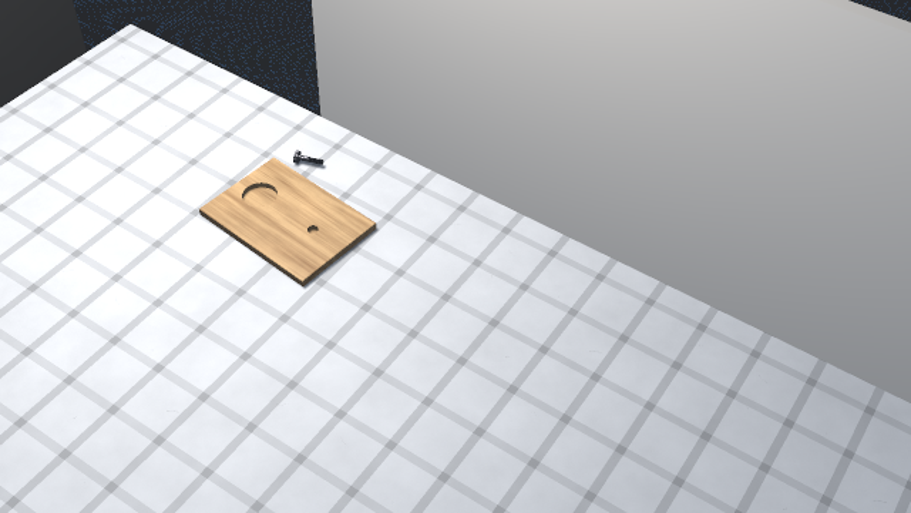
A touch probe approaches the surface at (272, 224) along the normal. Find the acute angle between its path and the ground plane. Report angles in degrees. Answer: 90 deg
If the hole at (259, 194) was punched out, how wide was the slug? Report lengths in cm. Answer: 4 centimetres
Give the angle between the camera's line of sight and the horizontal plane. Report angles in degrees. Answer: 47 deg
